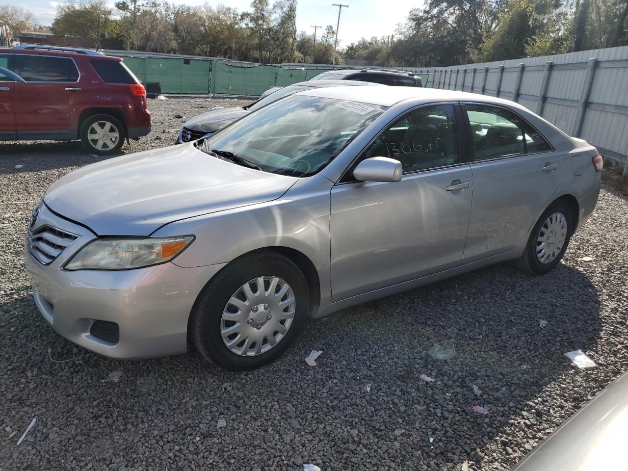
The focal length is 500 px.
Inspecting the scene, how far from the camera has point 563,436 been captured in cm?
151

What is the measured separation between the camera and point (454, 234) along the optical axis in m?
3.81

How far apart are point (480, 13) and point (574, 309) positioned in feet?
263

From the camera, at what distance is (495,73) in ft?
62.8

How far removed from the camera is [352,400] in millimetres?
2936

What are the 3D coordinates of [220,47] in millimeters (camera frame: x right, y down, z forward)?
(-14229, -28646, 76562)

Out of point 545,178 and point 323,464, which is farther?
point 545,178

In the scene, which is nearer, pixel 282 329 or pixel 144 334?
pixel 144 334

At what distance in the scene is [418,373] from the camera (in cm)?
321

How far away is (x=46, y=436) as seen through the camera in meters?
2.50

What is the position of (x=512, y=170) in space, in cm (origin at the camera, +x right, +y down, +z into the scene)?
(163, -53, 413)

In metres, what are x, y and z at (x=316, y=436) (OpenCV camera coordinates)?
(0.01, 1.05, 2.63)

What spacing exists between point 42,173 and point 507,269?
6.83m

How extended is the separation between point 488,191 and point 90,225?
2866mm

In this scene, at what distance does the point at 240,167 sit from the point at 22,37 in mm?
91196

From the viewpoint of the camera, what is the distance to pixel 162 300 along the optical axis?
8.60ft

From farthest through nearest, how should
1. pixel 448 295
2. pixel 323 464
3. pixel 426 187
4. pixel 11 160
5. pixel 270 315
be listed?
1. pixel 11 160
2. pixel 448 295
3. pixel 426 187
4. pixel 270 315
5. pixel 323 464

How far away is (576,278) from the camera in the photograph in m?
4.88

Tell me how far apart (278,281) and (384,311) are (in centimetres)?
129

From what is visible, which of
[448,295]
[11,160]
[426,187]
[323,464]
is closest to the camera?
[323,464]

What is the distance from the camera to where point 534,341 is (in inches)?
146

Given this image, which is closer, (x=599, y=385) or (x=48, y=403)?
(x=48, y=403)

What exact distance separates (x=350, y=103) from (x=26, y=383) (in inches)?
110
